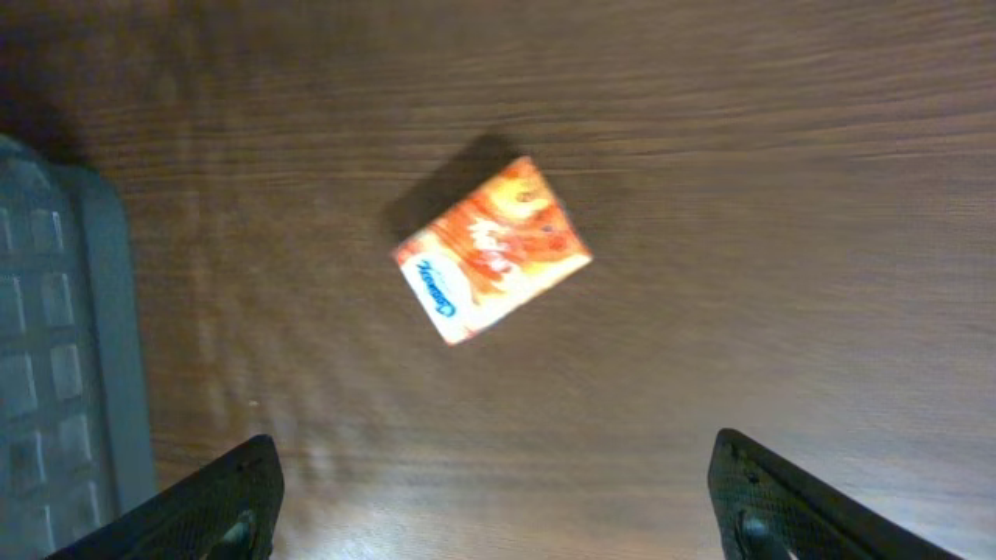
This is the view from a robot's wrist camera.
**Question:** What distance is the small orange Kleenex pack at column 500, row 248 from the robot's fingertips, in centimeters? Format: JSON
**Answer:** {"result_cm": 12.9}

